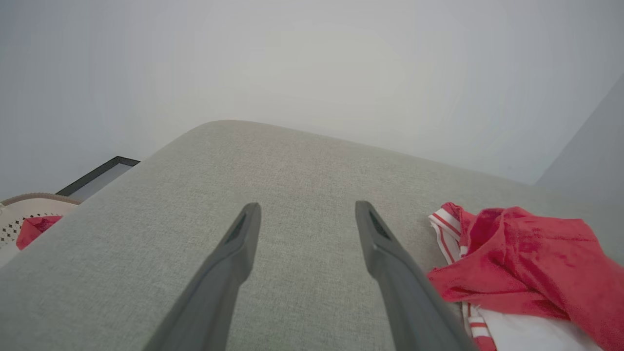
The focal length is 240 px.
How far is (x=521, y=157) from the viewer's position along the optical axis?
0.647 m

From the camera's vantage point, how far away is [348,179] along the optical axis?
0.343 meters

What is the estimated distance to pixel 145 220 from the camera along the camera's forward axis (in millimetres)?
248

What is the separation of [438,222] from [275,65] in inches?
21.98

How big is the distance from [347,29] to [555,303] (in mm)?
601

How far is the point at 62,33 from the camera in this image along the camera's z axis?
2.078 feet

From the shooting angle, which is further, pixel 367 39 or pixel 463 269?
pixel 367 39

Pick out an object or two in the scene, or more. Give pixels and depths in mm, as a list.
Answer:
- garment [526,253]: 197 mm

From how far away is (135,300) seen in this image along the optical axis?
0.186 meters

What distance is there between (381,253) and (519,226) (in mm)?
197

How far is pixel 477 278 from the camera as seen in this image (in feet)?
0.627

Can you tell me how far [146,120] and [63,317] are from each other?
0.782m

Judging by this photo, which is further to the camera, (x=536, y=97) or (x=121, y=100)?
(x=121, y=100)

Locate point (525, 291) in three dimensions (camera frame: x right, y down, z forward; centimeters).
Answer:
(18.5, 9.1, 19.8)

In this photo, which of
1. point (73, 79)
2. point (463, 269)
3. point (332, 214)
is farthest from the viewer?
point (73, 79)

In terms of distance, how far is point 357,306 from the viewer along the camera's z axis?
7.98 inches

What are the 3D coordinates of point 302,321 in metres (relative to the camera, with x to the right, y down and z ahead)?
(-0.007, 0.108, 0.189)

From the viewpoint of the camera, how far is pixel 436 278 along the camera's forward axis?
197 millimetres
